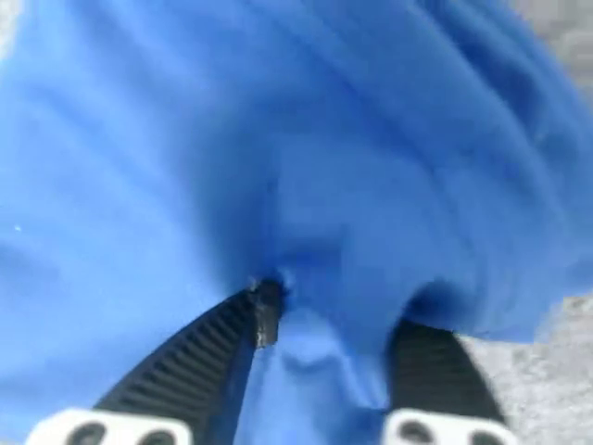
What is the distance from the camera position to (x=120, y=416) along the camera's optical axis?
7.4 cm

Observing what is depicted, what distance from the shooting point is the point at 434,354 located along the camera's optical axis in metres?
0.099

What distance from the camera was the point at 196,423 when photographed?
0.261 feet

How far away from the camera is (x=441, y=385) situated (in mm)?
88

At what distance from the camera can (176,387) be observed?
87 millimetres

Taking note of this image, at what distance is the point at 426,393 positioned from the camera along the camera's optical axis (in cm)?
8.5

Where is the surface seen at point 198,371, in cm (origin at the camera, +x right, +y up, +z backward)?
(-2.1, -3.3, -9.2)

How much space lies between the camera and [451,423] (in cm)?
7.3

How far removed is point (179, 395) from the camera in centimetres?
8.5

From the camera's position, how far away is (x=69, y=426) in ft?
0.232

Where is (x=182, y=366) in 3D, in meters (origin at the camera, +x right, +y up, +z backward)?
(-0.024, -0.032, -0.093)

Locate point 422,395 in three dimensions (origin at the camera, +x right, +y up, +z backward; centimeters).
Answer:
(2.6, -3.5, -8.4)
